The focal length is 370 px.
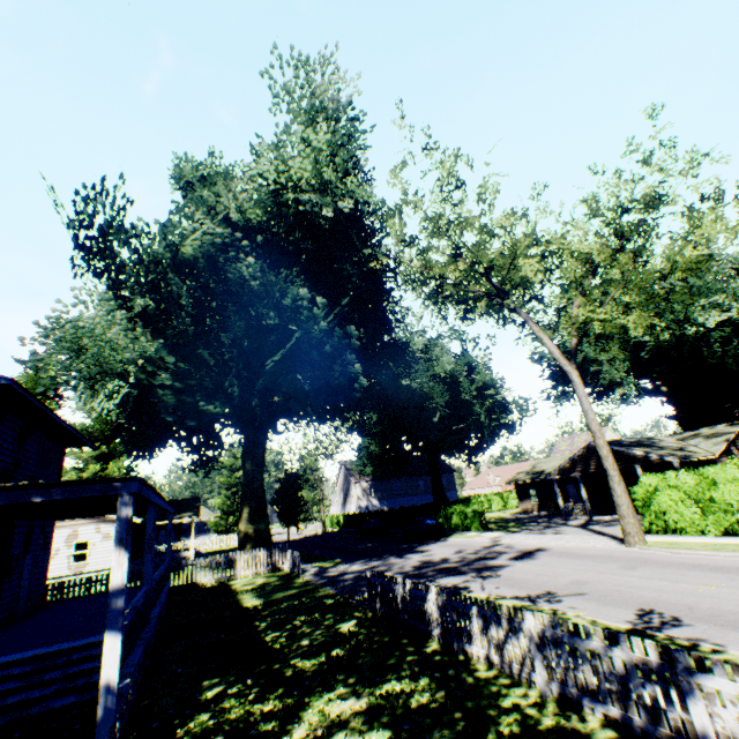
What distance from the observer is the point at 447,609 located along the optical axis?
8945 millimetres

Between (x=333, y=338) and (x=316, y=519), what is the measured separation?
65.1 m

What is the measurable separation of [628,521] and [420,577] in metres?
10.2

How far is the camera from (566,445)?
7519 centimetres

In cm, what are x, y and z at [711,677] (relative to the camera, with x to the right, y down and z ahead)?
(402, 361, 434)

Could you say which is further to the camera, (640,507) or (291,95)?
(291,95)

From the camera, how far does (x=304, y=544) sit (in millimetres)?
41125

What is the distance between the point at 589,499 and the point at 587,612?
1184 inches

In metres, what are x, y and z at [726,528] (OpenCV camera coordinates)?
(16.25, 7.22, 16.80)

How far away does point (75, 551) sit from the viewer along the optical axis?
96.5 ft

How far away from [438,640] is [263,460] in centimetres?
2143

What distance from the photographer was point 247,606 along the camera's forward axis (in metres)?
15.7

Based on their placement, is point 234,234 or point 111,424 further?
point 111,424

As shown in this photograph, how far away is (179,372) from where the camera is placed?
77.2 ft

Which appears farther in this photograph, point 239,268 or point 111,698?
point 239,268

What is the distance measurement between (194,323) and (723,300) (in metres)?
40.1

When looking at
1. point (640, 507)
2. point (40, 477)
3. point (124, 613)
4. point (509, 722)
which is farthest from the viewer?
point (640, 507)

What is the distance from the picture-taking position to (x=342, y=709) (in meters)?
6.84

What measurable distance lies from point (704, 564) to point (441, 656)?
11166mm

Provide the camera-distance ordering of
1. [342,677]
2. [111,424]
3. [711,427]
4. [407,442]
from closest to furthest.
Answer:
[342,677]
[711,427]
[111,424]
[407,442]

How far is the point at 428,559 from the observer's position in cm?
2122

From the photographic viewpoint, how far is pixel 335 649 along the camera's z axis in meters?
9.76

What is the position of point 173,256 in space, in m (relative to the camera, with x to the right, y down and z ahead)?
(-8.54, -4.91, 16.12)
